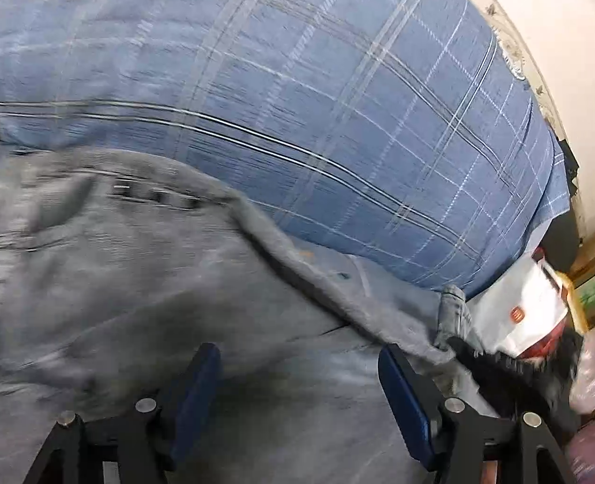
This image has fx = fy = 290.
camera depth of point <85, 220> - 0.181 m
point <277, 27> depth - 0.232 m
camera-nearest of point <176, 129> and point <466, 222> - Point <176, 129>
